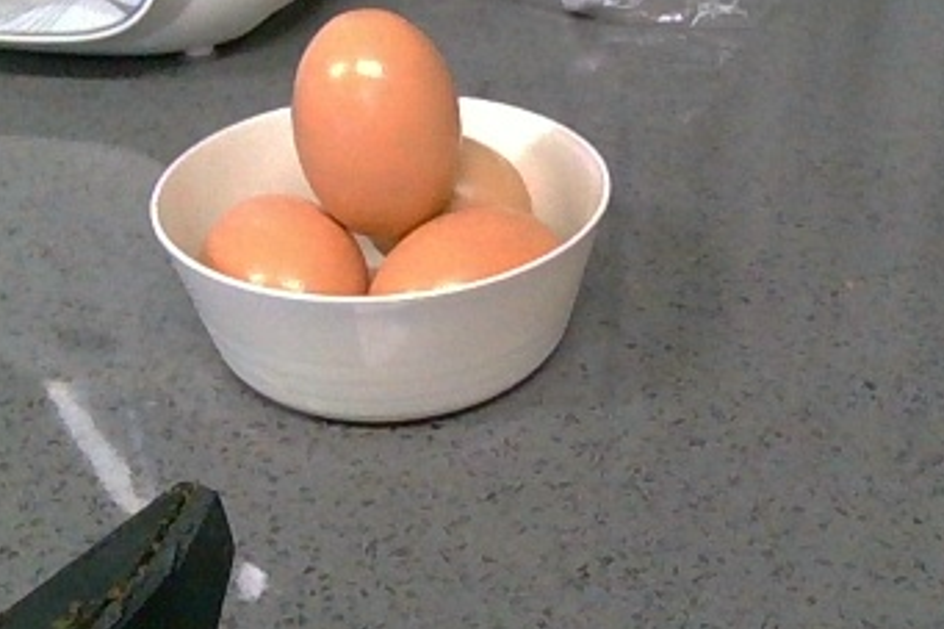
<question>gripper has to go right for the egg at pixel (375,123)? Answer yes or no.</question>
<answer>No.</answer>
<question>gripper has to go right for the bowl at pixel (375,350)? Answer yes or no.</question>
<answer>No.</answer>
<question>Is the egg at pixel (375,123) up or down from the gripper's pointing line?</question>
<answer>Down.</answer>
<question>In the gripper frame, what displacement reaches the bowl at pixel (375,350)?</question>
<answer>Left by 2.1 inches; down by 2.9 inches; forward by 5.3 inches.</answer>
